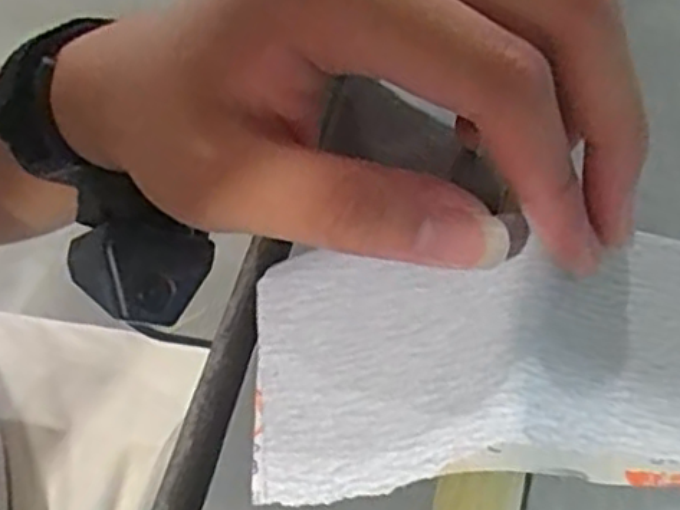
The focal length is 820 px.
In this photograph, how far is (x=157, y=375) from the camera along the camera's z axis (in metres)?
0.464

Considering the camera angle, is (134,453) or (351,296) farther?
(134,453)

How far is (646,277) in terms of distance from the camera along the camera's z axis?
19.0 centimetres

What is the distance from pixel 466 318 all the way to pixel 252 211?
0.168ft

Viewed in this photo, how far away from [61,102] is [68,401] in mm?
251

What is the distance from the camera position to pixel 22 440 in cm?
42.6

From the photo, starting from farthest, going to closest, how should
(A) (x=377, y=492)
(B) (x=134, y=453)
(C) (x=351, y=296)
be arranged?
(B) (x=134, y=453) → (C) (x=351, y=296) → (A) (x=377, y=492)

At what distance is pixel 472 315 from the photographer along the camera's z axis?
17.5 cm

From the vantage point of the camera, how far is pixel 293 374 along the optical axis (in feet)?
0.581

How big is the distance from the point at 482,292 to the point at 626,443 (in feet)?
0.145

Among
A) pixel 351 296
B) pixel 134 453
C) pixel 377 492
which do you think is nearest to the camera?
pixel 377 492

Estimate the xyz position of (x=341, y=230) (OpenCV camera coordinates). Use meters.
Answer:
(0.000, -0.005, 0.165)

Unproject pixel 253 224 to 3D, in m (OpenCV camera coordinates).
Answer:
(-0.019, -0.007, 0.180)

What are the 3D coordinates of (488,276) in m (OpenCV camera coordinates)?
(0.033, 0.005, 0.178)

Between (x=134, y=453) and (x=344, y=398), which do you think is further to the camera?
(x=134, y=453)

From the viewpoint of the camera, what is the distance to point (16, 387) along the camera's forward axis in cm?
45.1

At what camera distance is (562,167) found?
0.168 meters

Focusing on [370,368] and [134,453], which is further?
[134,453]

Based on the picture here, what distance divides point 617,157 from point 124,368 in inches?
14.11

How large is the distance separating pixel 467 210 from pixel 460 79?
26mm

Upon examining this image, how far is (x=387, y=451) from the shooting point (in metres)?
0.162

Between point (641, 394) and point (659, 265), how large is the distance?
1.33 inches

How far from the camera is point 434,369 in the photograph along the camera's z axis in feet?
0.558
